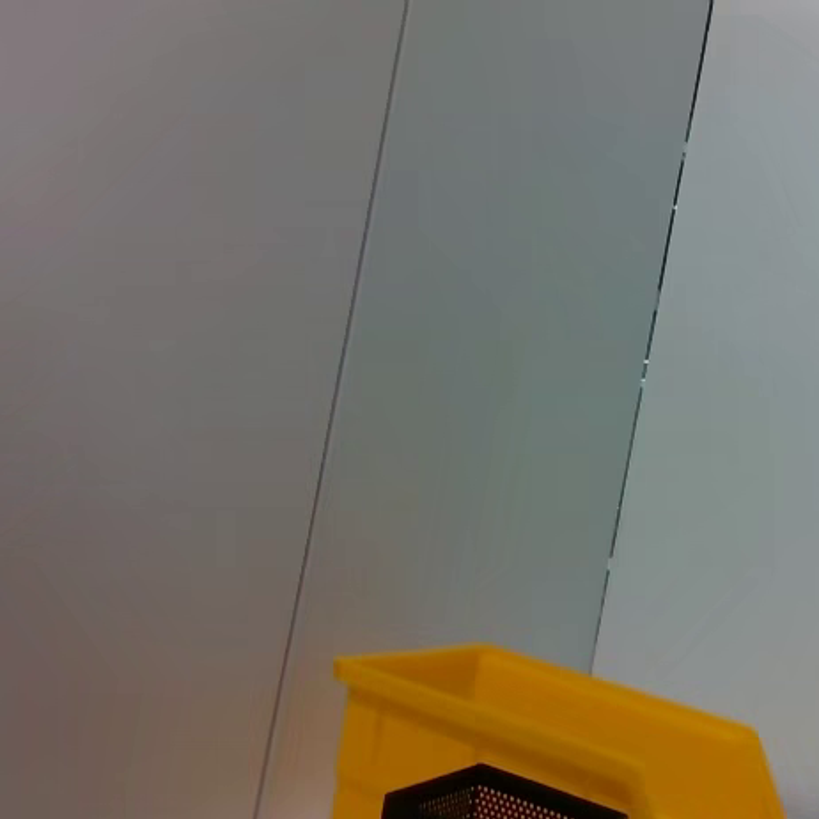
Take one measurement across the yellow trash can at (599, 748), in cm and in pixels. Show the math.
True size ≈ 21.9 cm
Edges: (341, 748), (761, 748)
Size in the image = 761 - 341 = 420 px
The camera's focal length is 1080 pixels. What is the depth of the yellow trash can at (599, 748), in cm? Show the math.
Distance from the camera = focal length · true size / size in the image = 1080 · 21.9 / 420 = 56.3 cm
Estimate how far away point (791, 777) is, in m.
0.874
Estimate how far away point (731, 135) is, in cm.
94.6
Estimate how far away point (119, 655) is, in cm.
50.7
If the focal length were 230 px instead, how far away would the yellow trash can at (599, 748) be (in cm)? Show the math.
Distance from the camera = focal length · true size / size in the image = 230 · 21.9 / 420 = 12.0 cm
